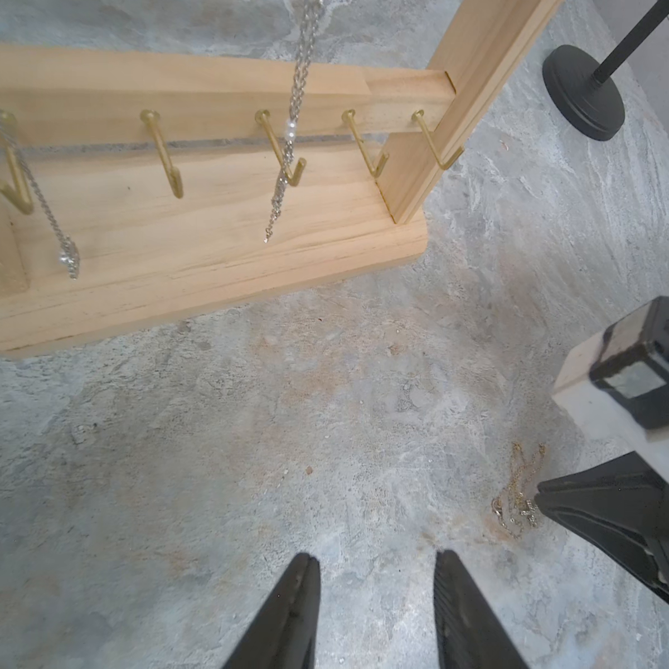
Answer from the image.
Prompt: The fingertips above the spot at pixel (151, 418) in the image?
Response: no

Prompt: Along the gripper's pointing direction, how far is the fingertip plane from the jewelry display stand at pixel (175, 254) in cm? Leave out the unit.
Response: 12.8

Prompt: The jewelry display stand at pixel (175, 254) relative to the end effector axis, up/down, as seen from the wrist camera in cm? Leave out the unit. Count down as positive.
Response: -4.3

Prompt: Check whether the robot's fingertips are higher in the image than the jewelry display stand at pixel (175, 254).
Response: no

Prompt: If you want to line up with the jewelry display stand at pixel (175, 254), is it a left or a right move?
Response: left

